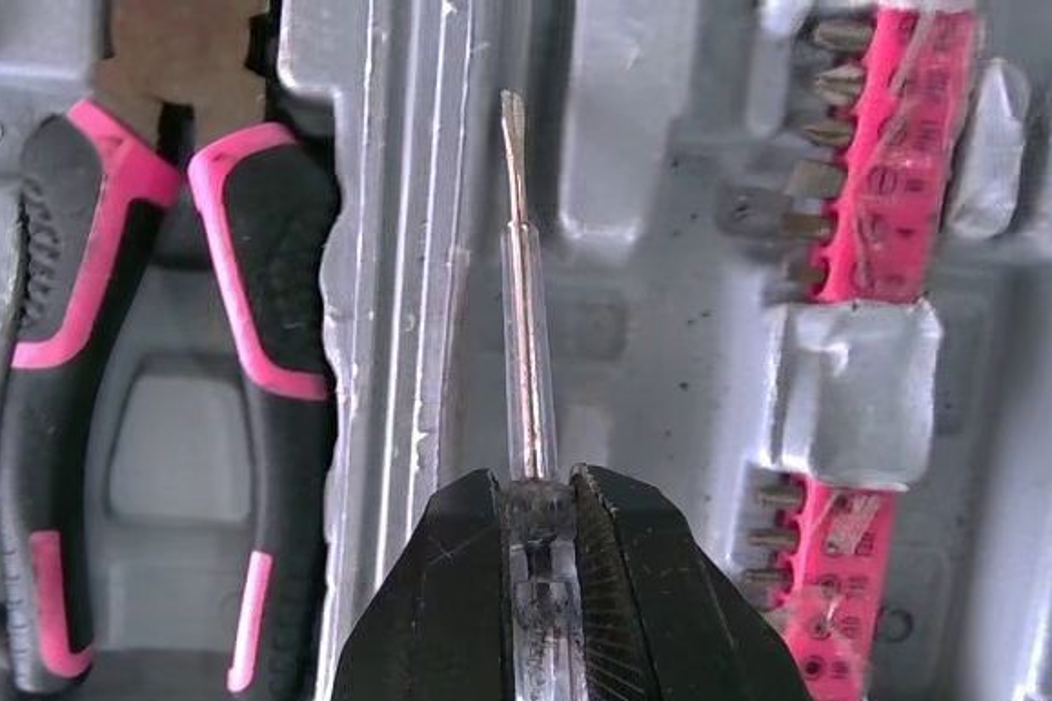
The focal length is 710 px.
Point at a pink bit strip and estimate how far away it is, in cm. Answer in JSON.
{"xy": [135, 173], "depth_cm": 11.1}
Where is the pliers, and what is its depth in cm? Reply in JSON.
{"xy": [99, 186], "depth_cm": 10.9}
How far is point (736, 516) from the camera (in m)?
0.13
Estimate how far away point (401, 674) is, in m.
0.06
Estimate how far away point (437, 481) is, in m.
0.12
